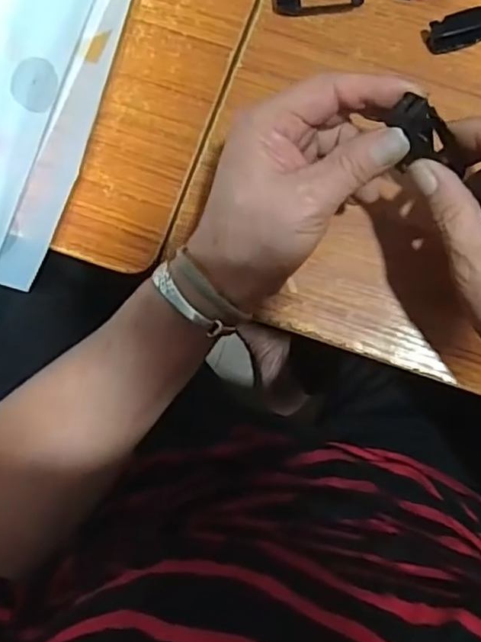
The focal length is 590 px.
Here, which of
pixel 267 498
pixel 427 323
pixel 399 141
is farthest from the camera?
pixel 267 498

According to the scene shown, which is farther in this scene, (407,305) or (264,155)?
(407,305)

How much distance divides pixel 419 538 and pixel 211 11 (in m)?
0.353

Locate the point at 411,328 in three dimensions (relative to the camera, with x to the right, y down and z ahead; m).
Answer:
(0.105, 0.004, 0.351)

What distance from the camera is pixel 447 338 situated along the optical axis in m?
0.346

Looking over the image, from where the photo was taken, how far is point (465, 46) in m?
0.350

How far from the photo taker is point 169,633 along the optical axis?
0.240 m

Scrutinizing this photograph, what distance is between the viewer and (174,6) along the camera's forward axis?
375mm

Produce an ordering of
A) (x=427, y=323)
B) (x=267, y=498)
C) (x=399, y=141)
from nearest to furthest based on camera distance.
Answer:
(x=399, y=141) → (x=427, y=323) → (x=267, y=498)

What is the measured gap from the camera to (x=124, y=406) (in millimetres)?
308

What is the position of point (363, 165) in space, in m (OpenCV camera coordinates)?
(0.060, -0.076, 0.271)

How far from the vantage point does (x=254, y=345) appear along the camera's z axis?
882mm

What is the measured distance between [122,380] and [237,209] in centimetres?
10.3

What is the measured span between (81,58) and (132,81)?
3.6 centimetres

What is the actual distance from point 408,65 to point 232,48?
0.116 m

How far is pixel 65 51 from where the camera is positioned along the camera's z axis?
1.220ft

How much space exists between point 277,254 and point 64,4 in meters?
0.226

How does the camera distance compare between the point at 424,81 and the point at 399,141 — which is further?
the point at 424,81

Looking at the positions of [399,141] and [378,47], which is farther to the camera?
[378,47]

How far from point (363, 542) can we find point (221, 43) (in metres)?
0.314

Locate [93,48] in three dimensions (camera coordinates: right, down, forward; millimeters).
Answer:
(-96, -179, 381)

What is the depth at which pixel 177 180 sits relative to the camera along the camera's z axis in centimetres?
37.0

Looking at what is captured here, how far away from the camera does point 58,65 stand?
37.2 centimetres
